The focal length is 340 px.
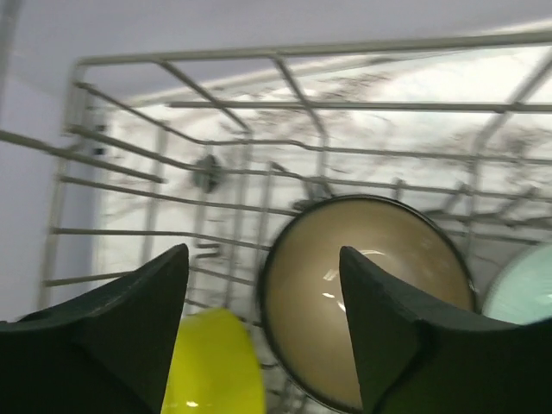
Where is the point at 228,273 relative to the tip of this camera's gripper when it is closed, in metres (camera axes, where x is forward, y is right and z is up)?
(0.177, -0.041, -0.042)

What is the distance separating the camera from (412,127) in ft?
0.942

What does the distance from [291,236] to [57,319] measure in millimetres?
156

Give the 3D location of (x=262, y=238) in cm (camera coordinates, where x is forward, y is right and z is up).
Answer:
(32.0, -1.5, -2.6)

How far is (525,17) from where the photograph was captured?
26.6 centimetres

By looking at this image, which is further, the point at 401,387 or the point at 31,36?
the point at 31,36

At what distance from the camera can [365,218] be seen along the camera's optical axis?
0.684 ft

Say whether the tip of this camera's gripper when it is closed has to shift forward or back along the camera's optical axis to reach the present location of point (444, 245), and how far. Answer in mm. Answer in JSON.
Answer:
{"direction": "forward", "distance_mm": 40}

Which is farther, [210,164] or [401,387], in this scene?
[210,164]

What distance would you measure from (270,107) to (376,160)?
115 millimetres

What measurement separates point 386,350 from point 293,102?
26.5cm

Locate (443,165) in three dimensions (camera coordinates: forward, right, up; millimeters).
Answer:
(277, 136, 38)

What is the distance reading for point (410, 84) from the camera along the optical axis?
0.291m

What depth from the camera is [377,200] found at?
201mm

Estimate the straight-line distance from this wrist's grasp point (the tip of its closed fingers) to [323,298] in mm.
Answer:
92

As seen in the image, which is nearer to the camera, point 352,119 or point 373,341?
point 373,341

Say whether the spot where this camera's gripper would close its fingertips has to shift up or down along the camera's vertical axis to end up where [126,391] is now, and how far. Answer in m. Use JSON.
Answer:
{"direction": "down", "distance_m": 0.027}

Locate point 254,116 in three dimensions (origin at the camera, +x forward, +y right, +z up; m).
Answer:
(0.336, -0.024, 0.094)

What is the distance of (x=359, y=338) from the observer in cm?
10.6

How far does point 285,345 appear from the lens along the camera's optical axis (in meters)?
0.213

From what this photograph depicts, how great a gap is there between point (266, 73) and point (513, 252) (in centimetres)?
26.8

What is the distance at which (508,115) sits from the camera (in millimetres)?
263

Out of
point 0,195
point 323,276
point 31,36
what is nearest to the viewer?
point 323,276

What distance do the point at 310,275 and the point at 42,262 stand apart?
0.314 meters

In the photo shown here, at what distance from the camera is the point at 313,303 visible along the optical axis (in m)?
0.223

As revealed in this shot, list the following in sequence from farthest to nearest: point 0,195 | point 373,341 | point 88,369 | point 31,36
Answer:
1. point 0,195
2. point 31,36
3. point 373,341
4. point 88,369

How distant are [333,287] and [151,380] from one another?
0.472ft
